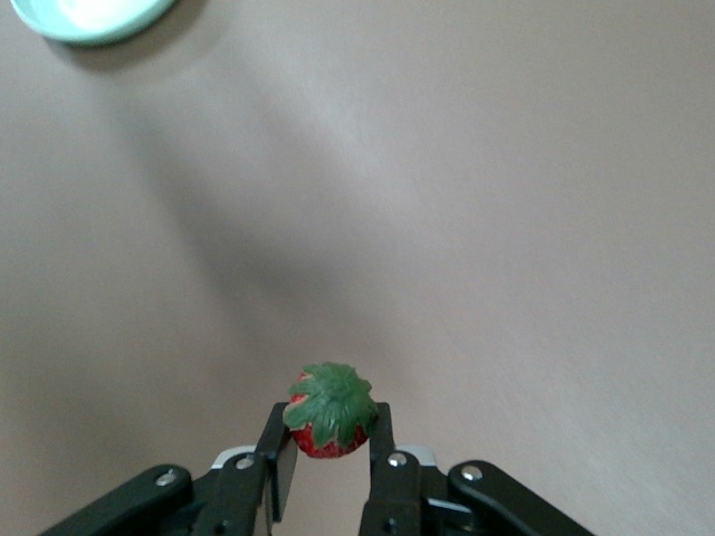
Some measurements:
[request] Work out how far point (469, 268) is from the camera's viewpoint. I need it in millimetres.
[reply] About 299 millimetres
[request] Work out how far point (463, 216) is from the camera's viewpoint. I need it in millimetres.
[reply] About 306 millimetres
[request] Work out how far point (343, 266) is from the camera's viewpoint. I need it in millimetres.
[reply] About 316 millimetres
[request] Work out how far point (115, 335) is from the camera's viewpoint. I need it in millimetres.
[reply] About 336 millimetres
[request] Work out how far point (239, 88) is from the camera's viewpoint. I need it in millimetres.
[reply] About 363 millimetres
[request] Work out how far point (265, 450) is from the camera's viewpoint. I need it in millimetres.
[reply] About 126 millimetres
